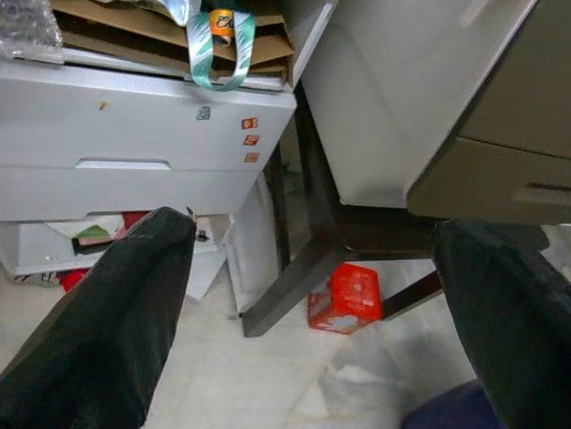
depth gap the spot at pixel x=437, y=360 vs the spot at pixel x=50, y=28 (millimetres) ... 626
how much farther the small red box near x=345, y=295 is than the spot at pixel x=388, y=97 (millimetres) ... 405
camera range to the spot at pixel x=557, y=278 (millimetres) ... 66
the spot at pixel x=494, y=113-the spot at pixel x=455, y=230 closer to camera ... spot at pixel x=455, y=230
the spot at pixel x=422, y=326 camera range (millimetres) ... 907
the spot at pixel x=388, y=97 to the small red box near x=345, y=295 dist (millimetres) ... 488
